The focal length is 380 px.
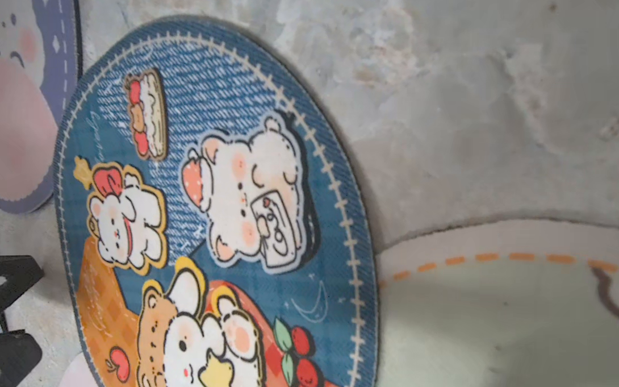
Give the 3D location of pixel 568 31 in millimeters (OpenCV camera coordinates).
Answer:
(57, -33, 80)

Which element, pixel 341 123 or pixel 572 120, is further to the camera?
pixel 341 123

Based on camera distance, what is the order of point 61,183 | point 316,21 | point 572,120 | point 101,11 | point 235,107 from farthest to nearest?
1. point 61,183
2. point 101,11
3. point 235,107
4. point 316,21
5. point 572,120

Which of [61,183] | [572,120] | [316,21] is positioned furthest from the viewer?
[61,183]

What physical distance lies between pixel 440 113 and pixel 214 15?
85 mm

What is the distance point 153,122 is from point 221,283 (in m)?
0.07

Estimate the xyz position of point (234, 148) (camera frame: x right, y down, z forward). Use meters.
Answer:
(-0.026, -0.015, 0.139)

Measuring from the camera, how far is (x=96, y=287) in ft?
0.67

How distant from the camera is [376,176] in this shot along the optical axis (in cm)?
11.0

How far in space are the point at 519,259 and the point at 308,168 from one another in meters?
0.07

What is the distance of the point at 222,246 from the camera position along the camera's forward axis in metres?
0.15

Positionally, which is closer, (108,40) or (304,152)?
(304,152)

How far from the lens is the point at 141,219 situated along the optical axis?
0.17m

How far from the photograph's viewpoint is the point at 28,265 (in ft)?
0.77

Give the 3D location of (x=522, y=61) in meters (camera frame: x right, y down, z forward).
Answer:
(0.050, -0.029, 0.086)

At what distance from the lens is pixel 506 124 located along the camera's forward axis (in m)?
0.09

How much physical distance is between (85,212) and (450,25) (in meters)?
0.19

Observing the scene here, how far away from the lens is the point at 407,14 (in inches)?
3.90

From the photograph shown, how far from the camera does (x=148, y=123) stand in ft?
0.54

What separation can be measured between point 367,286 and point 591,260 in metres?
0.06

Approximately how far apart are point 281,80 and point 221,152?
36 mm

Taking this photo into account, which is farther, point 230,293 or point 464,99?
point 230,293

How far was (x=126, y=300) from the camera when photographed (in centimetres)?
19.1
